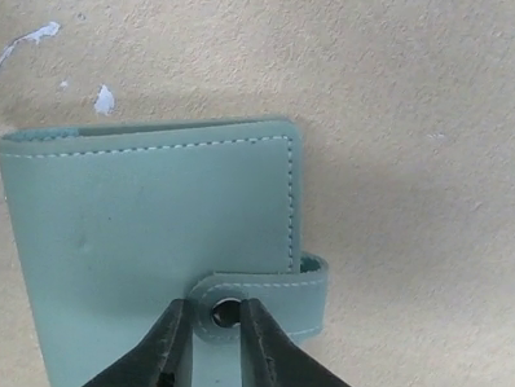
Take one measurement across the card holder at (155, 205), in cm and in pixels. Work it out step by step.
Real size ≈ 8.2 cm
Edges: (32, 310), (312, 255)
Apparent size = √((312 − 32)² + (310 − 255)²) = 285 px
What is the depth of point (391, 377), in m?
0.196
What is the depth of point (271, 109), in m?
0.151
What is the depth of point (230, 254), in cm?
15.1
